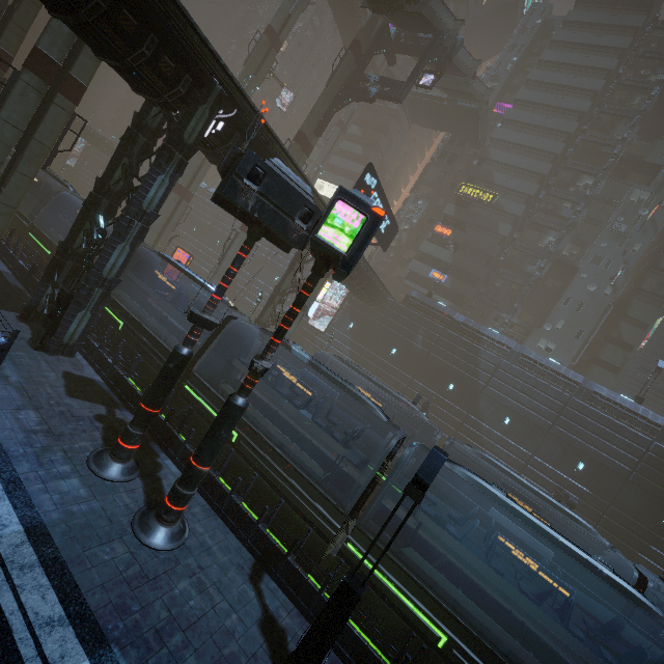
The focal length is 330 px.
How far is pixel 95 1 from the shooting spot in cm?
866

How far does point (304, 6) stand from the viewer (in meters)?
34.4

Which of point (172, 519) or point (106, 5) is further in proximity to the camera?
point (106, 5)

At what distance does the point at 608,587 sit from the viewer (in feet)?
43.7

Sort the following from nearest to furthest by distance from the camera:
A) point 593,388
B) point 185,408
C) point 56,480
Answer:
1. point 56,480
2. point 185,408
3. point 593,388

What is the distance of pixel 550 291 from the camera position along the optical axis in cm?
4562

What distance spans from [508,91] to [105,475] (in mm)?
64263

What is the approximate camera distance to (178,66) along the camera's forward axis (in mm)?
11086

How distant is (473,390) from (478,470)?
7.12 m

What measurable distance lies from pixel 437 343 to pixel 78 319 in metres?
29.0

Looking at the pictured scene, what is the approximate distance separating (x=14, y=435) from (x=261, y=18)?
308 ft

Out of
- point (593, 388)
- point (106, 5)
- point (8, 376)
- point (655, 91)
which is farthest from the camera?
point (655, 91)

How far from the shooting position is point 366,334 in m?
36.6

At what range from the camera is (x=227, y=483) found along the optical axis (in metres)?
13.0

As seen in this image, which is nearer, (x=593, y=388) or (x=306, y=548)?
(x=306, y=548)

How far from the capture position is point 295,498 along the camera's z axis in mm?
10672

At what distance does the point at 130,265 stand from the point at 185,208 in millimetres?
20780

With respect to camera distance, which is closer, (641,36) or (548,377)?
(548,377)

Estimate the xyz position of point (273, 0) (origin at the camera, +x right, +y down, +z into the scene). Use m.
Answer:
(-13.29, -75.13, 75.25)

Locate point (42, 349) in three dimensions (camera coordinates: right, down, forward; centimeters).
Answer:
(-1086, 64, 1243)

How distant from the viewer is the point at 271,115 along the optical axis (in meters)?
68.4

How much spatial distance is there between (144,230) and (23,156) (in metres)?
9.77

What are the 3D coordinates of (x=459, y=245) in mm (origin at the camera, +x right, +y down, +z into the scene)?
(16999, -11587, 44406)
